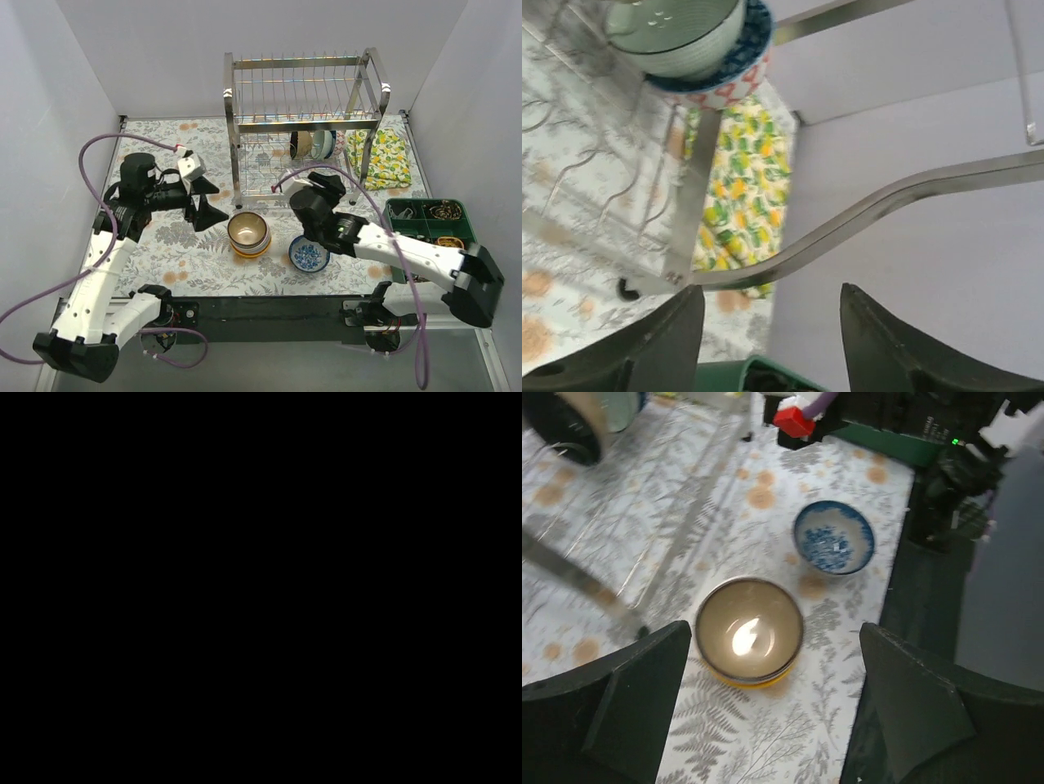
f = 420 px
> gripper pushed 500 millimeters where it points... still short of the racked bowls located at (695,27)? Write 1 for yes and 0 for no.
0
> What's the left-right separation from the fingertips to the racked bowls located at (695,27)?
left by 58 millimeters
